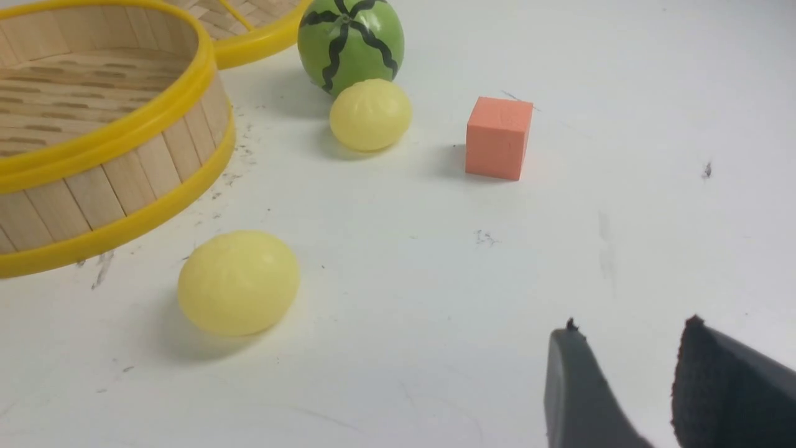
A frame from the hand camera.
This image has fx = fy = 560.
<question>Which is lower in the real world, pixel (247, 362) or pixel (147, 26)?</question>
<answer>Pixel (247, 362)</answer>
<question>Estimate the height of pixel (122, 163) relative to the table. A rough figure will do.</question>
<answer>5 centimeters</answer>
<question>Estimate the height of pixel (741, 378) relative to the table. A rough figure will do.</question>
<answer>13 centimeters</answer>
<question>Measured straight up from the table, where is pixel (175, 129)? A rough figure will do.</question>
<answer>5 centimeters</answer>
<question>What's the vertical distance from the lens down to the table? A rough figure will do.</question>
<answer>22 centimeters</answer>
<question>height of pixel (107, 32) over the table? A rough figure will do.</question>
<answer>4 centimeters</answer>
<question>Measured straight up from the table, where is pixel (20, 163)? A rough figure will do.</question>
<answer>6 centimeters</answer>
